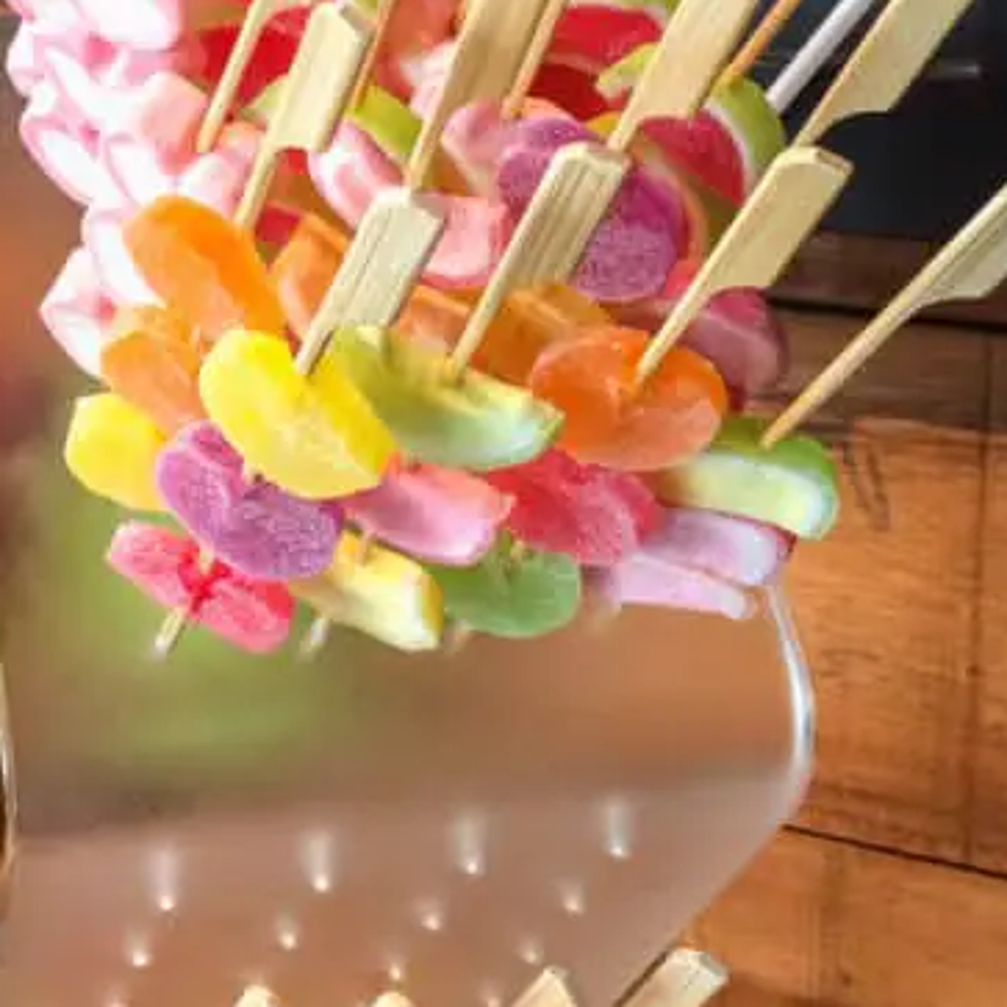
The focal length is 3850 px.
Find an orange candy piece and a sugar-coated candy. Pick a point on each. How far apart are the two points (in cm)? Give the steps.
Orange candy piece: at (628, 400), depth ~ 80.0 cm
Sugar-coated candy: at (442, 400), depth ~ 78.0 cm
Difference in the image plane ~ 4.0 cm
Depth difference = 80.0 - 78.0 = 2.0 cm
Straight-line distance = sqrt(difference in the image plane**2 + depth difference**2) = sqrt(4.0**2 + 2.0**2) = 4.5 cm
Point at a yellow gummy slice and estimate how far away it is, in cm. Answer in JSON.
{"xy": [292, 420], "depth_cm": 76.7}
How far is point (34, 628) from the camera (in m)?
0.862
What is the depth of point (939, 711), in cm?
103.9
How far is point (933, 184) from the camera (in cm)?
98.9
